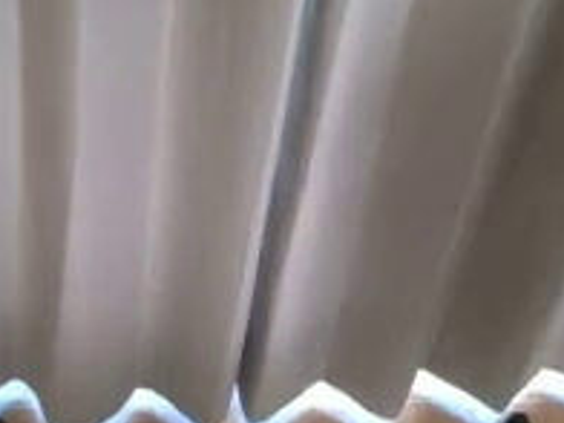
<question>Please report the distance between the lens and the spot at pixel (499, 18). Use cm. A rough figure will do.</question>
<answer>94 centimetres</answer>
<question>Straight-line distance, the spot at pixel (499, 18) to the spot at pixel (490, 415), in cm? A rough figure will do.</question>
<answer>71 centimetres</answer>
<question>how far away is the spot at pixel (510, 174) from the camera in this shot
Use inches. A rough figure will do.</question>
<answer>46 inches</answer>
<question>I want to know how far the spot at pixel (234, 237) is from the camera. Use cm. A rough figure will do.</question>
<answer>107 centimetres</answer>
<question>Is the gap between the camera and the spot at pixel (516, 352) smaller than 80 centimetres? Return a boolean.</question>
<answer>false</answer>
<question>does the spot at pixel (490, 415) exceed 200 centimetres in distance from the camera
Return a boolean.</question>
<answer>false</answer>
